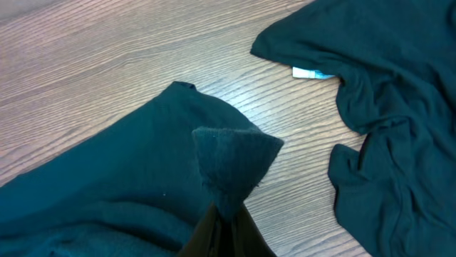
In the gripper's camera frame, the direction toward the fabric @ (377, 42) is up.
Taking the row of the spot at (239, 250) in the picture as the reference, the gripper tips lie above it.
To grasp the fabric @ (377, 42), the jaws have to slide right.
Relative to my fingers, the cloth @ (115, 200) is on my left.
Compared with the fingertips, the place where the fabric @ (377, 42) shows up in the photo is higher.
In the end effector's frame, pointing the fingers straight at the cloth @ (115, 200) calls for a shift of 17 cm to the left and 18 cm down.
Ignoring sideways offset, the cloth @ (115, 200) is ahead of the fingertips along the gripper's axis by 20 cm.
